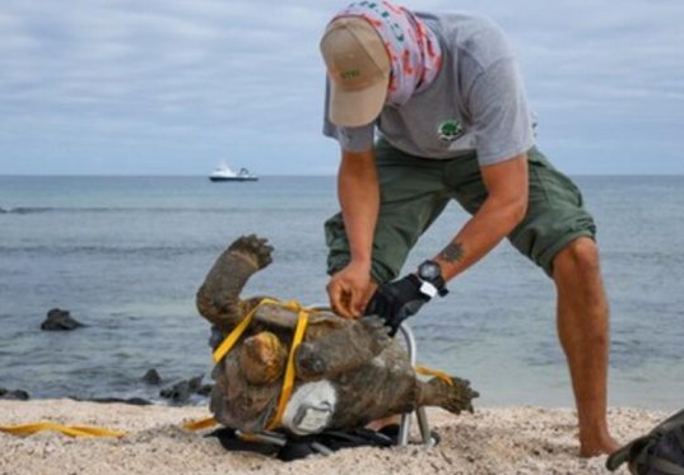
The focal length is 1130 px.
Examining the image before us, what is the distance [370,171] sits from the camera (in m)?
4.70

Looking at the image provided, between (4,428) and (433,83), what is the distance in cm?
249

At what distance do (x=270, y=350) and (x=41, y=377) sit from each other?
727cm

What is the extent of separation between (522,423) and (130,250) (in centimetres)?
2606

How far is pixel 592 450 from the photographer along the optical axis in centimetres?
463

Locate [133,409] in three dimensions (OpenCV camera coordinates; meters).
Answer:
(-1.33, 1.09, 7.15)

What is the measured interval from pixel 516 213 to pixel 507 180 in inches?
5.4

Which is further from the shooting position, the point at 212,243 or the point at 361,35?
the point at 212,243

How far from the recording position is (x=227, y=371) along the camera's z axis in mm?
4258

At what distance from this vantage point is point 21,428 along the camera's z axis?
5.04 meters

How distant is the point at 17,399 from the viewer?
909 centimetres

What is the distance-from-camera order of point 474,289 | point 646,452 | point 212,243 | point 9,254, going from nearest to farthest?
point 646,452
point 474,289
point 9,254
point 212,243

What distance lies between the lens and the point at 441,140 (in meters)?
4.58

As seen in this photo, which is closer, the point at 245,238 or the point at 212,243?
the point at 245,238

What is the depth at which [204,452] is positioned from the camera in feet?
14.1

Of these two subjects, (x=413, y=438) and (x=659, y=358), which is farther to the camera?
(x=659, y=358)

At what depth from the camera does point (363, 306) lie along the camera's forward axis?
4435mm

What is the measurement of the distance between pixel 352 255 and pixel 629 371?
21.1 feet

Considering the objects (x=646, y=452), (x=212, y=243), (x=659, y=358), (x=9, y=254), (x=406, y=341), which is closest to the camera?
(x=646, y=452)

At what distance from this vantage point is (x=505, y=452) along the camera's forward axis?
14.9 feet

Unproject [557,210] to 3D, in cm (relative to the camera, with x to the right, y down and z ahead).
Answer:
(88, -11, 464)

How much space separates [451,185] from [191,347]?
7965mm

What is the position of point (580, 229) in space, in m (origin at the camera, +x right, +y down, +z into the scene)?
(0.97, -0.03, 4.60)
